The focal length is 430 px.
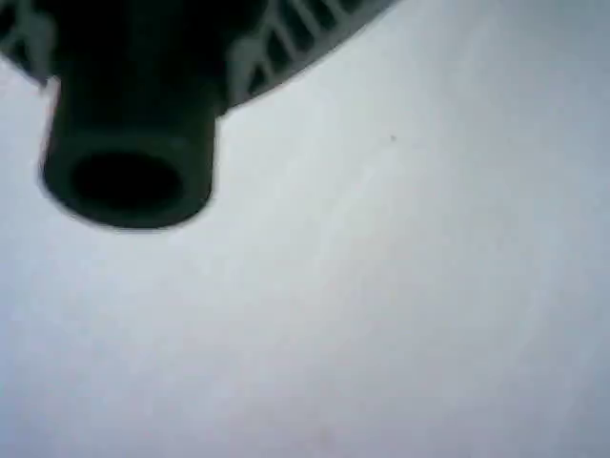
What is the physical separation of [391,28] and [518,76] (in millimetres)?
73

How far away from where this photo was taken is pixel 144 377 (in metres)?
0.26

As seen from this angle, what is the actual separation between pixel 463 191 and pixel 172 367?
19.9 cm

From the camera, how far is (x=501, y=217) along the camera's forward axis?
9.73 inches

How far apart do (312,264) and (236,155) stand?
75mm

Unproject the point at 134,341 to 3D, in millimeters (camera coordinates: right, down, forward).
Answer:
(-106, 65, 253)

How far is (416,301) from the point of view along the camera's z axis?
10.08 inches

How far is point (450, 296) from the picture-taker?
25.6 cm

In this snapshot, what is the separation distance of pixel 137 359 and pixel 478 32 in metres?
0.26

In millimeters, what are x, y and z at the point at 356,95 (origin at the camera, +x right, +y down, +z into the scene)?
(22, -71, 230)

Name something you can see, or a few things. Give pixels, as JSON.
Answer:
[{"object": "black sleeve", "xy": [129, 162]}]

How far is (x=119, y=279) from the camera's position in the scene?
0.24 meters

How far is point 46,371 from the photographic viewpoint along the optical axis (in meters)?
0.25

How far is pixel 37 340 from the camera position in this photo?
25.0cm

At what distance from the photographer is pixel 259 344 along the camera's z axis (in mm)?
257
